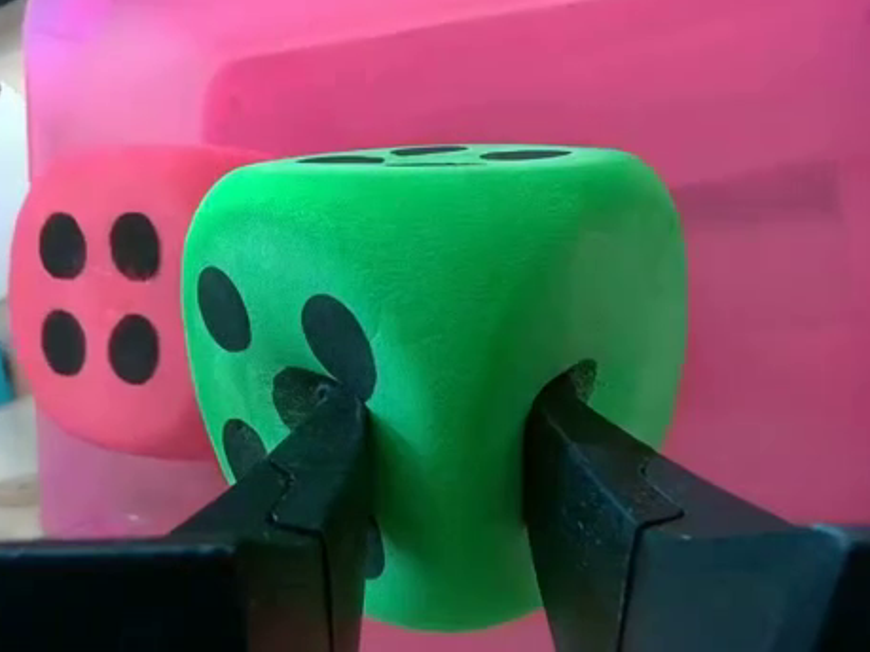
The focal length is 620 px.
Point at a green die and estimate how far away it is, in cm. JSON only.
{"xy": [440, 273], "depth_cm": 8.5}
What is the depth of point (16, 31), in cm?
28.5
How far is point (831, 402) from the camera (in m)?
0.160
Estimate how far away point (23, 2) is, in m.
0.282
